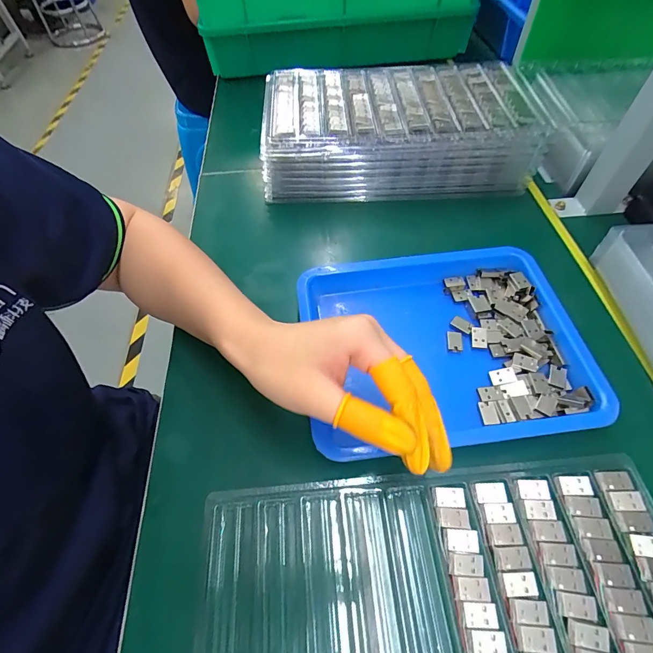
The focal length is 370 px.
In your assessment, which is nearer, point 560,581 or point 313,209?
point 560,581

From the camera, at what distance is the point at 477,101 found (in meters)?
0.404

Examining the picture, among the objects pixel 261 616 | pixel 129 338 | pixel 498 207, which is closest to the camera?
pixel 261 616

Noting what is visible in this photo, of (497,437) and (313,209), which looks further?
(313,209)

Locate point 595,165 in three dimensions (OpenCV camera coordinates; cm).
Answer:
(27.7, -16.6, 38.4)

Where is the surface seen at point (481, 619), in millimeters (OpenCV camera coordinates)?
(88, 165, 211)

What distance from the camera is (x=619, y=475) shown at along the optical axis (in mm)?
251

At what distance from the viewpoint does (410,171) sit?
405 millimetres

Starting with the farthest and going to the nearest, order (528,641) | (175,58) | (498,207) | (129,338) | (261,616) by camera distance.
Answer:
(129,338) > (175,58) > (498,207) > (261,616) > (528,641)

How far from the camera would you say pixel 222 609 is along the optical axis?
22.8cm

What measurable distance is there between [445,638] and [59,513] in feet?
0.876

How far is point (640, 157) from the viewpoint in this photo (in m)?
0.349

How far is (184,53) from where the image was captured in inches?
35.60

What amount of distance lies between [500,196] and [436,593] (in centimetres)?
38.9

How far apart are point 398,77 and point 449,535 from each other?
462mm

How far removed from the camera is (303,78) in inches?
18.18

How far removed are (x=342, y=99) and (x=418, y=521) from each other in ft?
1.422

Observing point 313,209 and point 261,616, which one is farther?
point 313,209

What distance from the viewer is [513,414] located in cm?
27.3

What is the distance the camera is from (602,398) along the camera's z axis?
263 mm

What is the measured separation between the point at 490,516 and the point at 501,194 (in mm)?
339

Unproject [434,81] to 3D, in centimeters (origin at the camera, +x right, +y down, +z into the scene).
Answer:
(12.6, -28.5, 43.5)

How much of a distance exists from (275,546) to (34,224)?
25.6 cm
